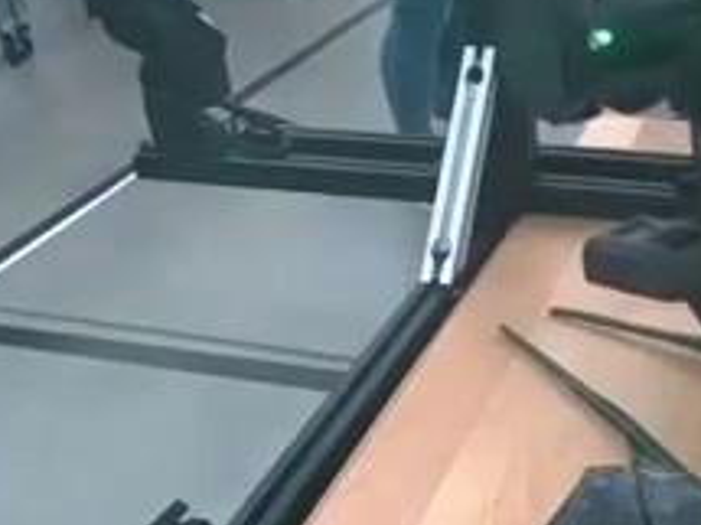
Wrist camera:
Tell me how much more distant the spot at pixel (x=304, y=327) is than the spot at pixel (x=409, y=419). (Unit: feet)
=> 5.5
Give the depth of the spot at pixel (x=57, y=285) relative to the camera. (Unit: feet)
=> 8.2
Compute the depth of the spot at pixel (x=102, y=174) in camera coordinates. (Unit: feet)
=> 10.0
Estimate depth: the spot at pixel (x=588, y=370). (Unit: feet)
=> 1.7
